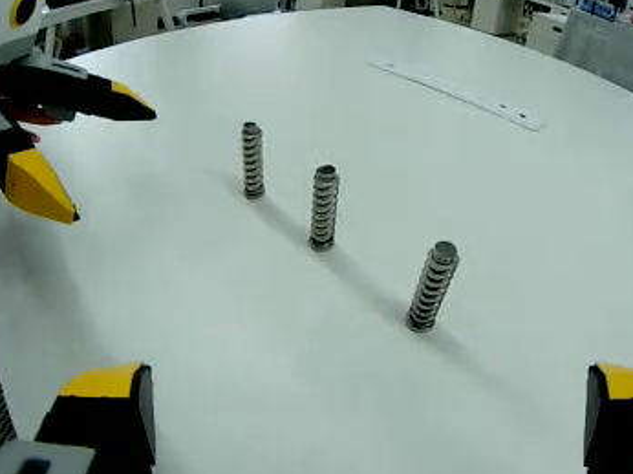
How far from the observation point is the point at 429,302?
0.651ft

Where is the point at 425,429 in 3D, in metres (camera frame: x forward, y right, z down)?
(0.166, 0.049, 0.095)

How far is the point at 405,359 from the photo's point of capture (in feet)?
0.65

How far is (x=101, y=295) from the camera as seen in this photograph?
21.8 centimetres

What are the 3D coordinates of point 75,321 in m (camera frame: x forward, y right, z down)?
(0.200, -0.149, 0.055)

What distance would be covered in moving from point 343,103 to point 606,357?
0.39 m

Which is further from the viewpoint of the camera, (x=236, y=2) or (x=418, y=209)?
(x=236, y=2)

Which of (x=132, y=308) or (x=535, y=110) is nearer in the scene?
(x=132, y=308)

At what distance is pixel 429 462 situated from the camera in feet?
0.50

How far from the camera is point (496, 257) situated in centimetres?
25.6

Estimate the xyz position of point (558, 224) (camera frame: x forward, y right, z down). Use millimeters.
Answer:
(285, 208, -6)

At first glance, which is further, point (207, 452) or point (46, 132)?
point (46, 132)

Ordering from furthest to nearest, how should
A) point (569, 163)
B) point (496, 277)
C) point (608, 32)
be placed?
point (608, 32) → point (569, 163) → point (496, 277)

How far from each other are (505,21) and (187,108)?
5590 millimetres

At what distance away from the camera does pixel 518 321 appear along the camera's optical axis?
8.36 inches

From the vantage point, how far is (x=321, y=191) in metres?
0.23

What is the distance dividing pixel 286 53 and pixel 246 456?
60.3cm

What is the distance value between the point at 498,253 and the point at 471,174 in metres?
0.11

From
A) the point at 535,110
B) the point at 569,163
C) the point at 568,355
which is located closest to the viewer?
the point at 568,355

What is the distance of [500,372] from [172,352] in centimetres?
17.9

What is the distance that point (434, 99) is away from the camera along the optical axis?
0.47 m

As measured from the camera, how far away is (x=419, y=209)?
0.966 ft

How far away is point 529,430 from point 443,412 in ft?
0.16
